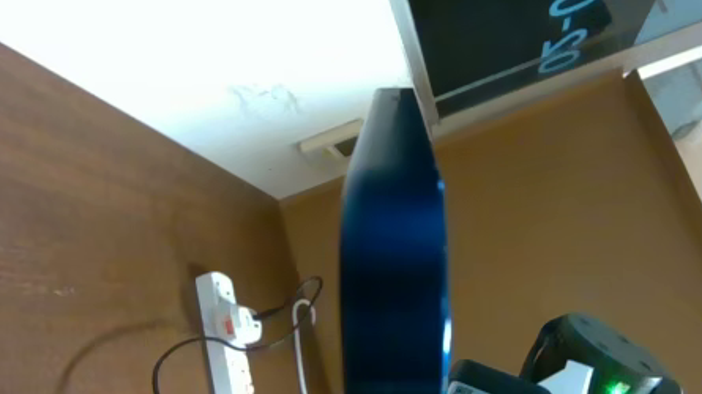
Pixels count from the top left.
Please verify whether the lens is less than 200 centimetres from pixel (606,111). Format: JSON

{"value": true}

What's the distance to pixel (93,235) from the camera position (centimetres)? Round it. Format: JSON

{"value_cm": 55}

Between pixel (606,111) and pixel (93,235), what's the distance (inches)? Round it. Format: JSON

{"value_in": 36}

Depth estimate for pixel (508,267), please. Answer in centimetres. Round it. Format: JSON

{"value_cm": 95}

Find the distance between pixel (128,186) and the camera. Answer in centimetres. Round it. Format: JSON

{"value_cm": 64}

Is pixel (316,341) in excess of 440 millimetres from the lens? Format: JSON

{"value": true}

